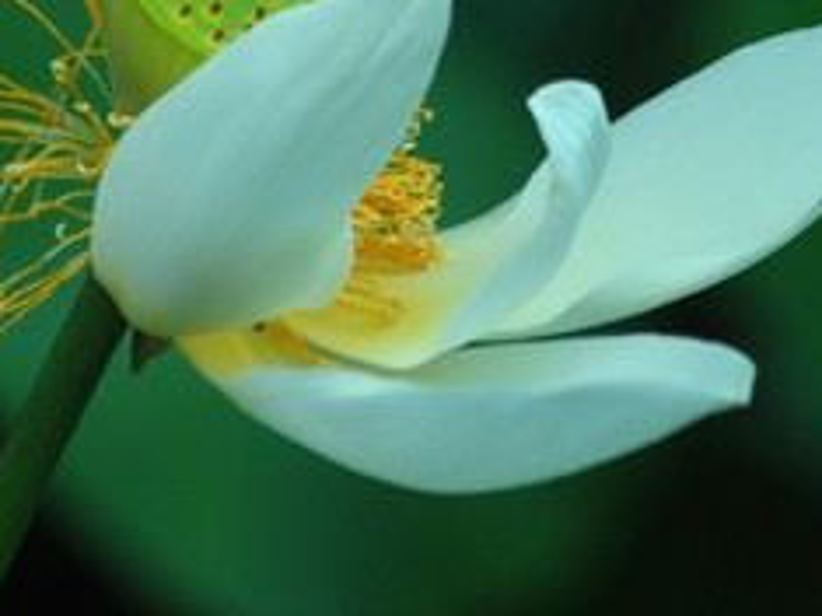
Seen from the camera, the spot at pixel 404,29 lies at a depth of 59.5 cm.
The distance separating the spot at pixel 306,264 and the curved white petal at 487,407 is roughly 5.1 cm.
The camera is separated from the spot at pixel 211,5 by 64.3 cm.
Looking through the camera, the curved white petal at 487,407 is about 57.4 cm away.
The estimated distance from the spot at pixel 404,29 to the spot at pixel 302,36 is 1.5 cm.
